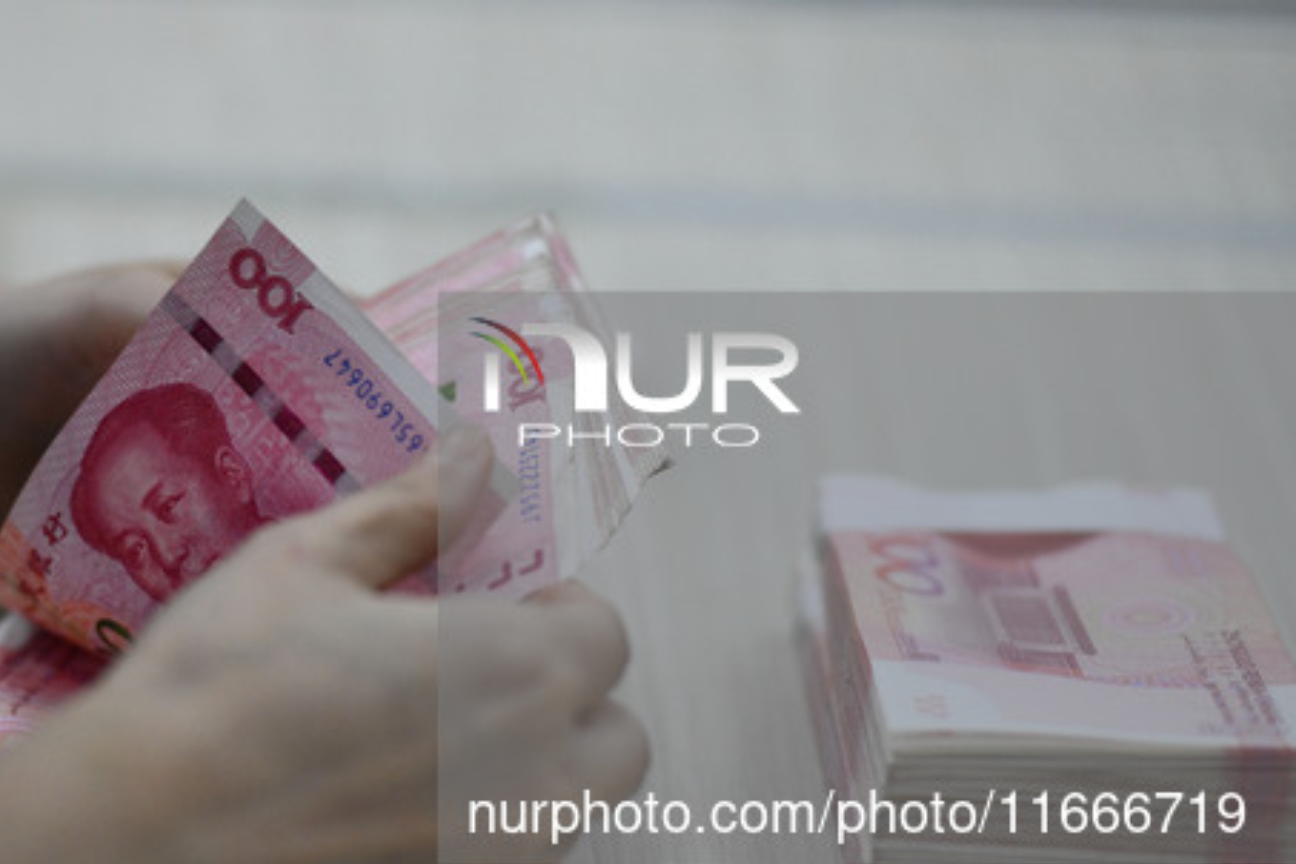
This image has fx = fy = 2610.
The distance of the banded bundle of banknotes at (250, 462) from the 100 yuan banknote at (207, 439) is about 8mm.
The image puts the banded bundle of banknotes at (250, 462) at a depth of 405mm.
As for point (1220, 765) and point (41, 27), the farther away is point (41, 27).
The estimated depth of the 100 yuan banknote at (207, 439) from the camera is 407mm.
